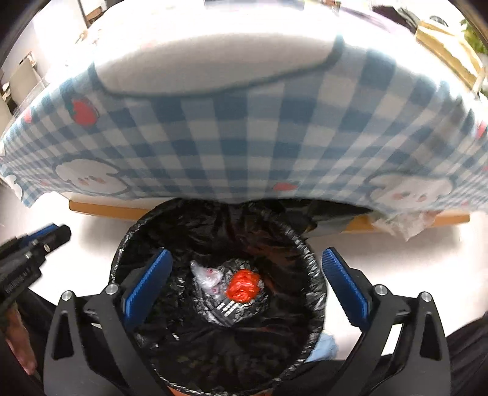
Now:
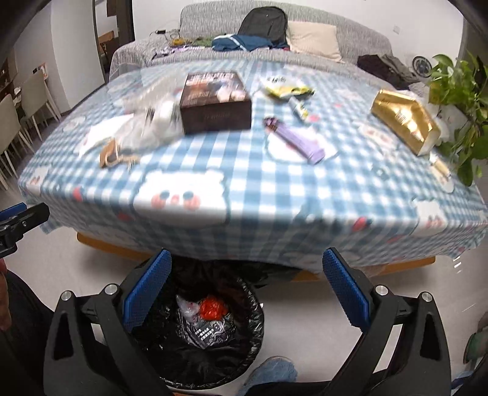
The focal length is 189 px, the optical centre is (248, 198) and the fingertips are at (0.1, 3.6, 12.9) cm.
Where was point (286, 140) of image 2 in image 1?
[356, 13]
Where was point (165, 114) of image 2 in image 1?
out of view
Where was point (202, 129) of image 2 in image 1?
out of view
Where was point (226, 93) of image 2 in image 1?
out of view
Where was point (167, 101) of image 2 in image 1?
out of view
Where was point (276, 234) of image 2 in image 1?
[408, 113]
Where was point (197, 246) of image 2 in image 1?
[231, 163]
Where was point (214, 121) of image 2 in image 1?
out of view
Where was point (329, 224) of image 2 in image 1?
[466, 113]
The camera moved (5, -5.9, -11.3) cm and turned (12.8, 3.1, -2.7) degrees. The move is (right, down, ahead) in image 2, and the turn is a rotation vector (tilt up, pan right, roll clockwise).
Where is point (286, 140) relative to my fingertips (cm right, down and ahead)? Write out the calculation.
Same point in image 1: (356, 13)
Lens distortion: too large to triangulate
Estimated depth ≈ 23.2 cm
Right of the camera ≈ 4.8 cm
Down from the camera ≈ -7.4 cm
Offset = (right, down, depth) - fingertips = (4.8, -7.4, 23.2) - (0.1, 3.6, 12.9) = (4.7, -11.0, 10.3) cm
Is that point where the fingertips would close? no
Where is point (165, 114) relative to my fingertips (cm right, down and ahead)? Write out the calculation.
Same point in image 1: out of view, so can't triangulate
Estimated depth ≈ 20.6 cm
Right of the camera ≈ -10.6 cm
Down from the camera ≈ -10.7 cm
Offset = (right, down, depth) - fingertips = (-10.6, -10.7, 20.6) - (0.1, 3.6, 12.9) = (-10.7, -14.3, 7.7) cm
Is that point where the fingertips would close? no
